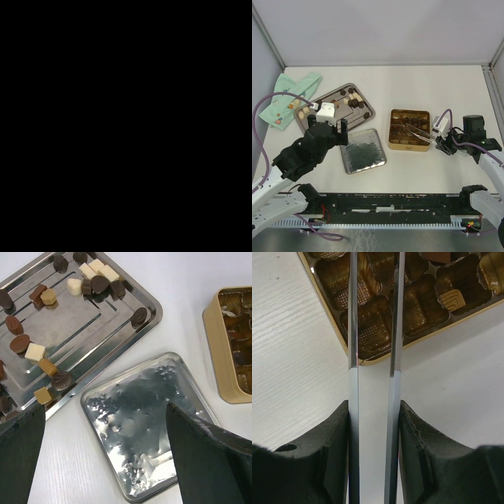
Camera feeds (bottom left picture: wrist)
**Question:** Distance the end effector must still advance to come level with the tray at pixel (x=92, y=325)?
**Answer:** Estimated 0.252 metres.

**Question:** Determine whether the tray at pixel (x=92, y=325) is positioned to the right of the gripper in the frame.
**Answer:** No.

